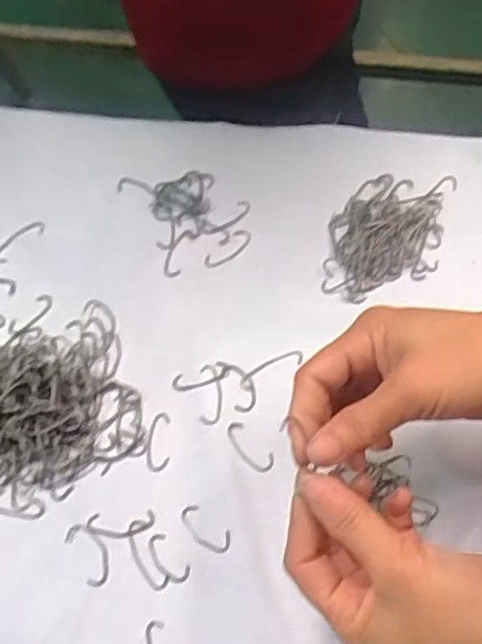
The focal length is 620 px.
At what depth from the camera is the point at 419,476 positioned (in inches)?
13.58

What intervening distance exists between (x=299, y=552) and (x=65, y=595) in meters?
0.171

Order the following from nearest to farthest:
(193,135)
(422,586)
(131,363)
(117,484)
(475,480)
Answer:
(422,586), (475,480), (117,484), (131,363), (193,135)

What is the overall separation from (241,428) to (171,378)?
5.9 centimetres

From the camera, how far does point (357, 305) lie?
1.354ft

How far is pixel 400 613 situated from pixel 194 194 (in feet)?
1.099

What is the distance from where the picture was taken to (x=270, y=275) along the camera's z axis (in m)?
0.442

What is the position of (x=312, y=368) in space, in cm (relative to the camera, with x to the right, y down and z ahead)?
(3.4, 2.3, 28.7)

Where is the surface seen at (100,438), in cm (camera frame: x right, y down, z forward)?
(-8.4, 7.6, 40.8)

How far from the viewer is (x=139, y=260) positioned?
0.464m

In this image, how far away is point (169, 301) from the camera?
1.456 feet

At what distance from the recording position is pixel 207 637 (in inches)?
13.14

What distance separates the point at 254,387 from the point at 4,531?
170mm

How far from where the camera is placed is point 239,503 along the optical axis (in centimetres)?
36.4

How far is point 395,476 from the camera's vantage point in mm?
348

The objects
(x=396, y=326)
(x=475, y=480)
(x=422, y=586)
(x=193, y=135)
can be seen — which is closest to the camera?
(x=422, y=586)

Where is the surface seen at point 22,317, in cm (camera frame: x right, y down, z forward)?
(-14.1, 0.3, 46.7)

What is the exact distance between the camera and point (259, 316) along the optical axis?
1.395 ft

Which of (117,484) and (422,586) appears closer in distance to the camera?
(422,586)

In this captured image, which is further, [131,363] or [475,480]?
[131,363]

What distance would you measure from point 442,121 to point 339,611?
3.757 ft

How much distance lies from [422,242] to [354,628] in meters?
0.268

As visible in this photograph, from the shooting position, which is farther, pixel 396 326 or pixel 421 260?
pixel 421 260
